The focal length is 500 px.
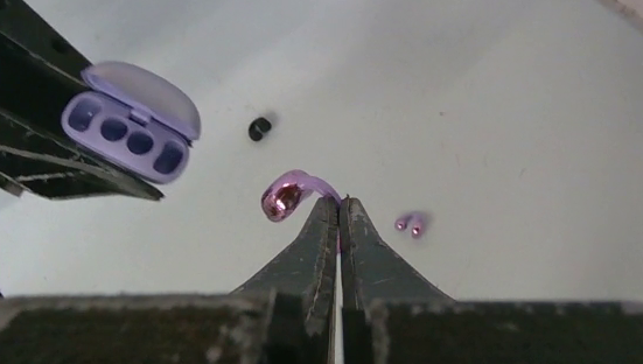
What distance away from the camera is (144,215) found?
527 millimetres

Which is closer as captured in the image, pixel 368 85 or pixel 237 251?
pixel 237 251

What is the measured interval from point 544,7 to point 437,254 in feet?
1.089

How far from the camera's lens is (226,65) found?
576mm

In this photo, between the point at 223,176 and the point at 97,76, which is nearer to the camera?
the point at 97,76

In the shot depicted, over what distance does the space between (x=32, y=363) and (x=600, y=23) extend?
673mm

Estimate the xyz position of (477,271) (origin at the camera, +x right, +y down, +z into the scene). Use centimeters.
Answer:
(15.4, 8.7, 49.2)

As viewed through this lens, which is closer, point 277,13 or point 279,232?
point 279,232

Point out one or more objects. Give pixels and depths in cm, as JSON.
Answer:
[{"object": "case", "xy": [131, 120], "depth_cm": 25.5}, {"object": "black earbud", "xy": [259, 130], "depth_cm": 54.2}, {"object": "glossy purple earbud", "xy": [291, 197], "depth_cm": 15.5}]

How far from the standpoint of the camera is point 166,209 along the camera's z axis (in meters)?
0.528

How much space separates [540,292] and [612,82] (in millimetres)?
256

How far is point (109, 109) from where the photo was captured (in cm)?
25.2

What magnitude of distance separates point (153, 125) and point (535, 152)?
1.356ft

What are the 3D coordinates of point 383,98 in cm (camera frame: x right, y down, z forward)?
(6.9, -9.3, 55.4)

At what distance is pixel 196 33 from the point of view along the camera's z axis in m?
0.591

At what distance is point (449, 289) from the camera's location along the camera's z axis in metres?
0.488

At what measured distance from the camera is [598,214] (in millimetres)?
502

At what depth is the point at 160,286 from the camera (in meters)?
0.505
